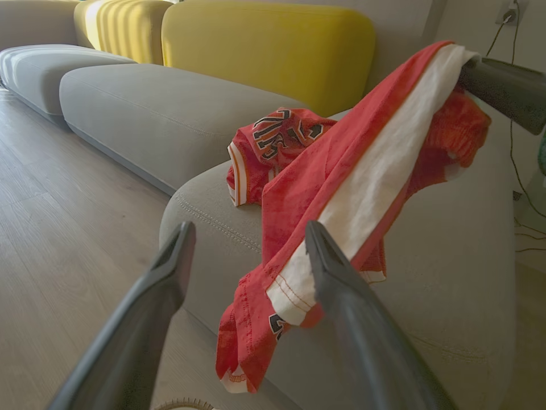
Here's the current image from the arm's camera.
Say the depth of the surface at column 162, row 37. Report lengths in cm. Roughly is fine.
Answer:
Estimated at 155 centimetres.
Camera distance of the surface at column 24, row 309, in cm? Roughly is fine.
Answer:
About 61 centimetres from the camera.
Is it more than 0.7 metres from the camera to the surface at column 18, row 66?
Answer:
Yes
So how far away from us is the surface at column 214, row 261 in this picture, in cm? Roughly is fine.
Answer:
Estimated at 44 centimetres.
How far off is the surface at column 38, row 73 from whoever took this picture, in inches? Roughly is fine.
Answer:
About 52 inches.
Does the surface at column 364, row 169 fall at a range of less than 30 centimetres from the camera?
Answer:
Yes
